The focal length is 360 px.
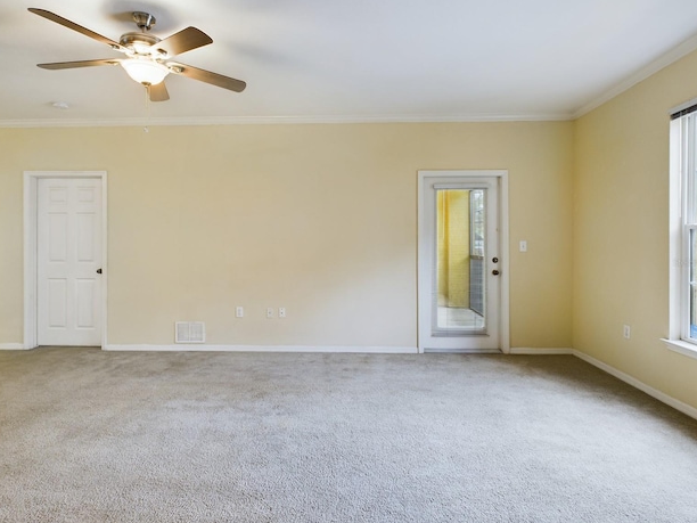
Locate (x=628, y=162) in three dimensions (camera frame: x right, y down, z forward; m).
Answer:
(2.43, -0.86, 3.11)

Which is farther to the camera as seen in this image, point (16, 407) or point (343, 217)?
point (343, 217)

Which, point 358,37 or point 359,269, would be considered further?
point 359,269

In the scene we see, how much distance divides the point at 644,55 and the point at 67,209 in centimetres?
580

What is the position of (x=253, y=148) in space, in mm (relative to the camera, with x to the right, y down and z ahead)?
(-1076, -1277, 4095)

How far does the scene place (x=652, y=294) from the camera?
286 cm

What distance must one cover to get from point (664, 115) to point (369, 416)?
10.3 ft

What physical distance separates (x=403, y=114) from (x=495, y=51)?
139cm

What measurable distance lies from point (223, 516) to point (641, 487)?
1.98 metres

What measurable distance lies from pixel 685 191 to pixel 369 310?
9.38ft

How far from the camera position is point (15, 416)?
2509mm

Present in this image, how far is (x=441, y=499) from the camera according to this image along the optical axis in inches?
65.2

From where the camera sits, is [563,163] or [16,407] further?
[563,163]

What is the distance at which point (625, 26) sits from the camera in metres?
2.30

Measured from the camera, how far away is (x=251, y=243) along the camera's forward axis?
162 inches

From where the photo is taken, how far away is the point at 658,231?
278cm

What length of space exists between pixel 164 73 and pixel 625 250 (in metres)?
3.89

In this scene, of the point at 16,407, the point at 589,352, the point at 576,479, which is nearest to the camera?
the point at 576,479

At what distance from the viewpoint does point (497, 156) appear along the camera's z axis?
13.1 ft

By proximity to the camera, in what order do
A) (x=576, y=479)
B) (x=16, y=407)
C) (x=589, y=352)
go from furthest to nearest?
(x=589, y=352)
(x=16, y=407)
(x=576, y=479)

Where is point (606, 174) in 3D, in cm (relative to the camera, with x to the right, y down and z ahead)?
(245, -82, 340)

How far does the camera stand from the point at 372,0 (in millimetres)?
2063

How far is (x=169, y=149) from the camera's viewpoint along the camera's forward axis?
163 inches
